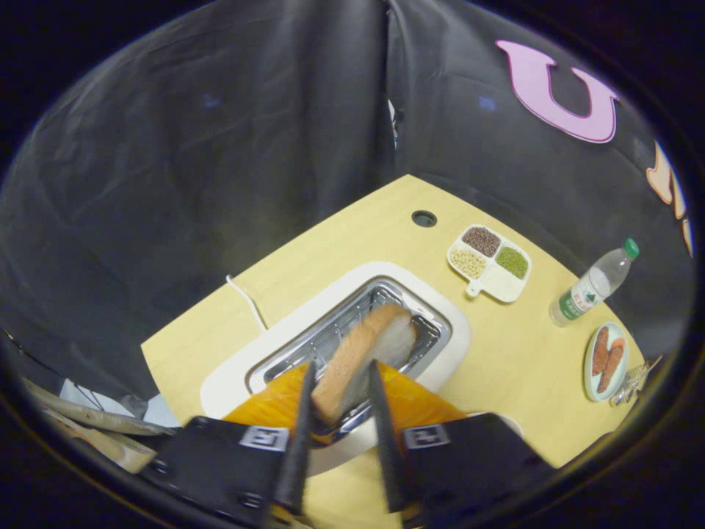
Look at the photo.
Locate a yellow table and estimate the distance from the camera (meters).
Answer:
(x=517, y=366), 0.272 metres
Find the white toaster. Give the pixel, then the depth in meters.
Answer:
(x=237, y=375), 0.137 metres
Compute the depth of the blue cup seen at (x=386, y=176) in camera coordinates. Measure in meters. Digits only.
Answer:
no blue cup in view
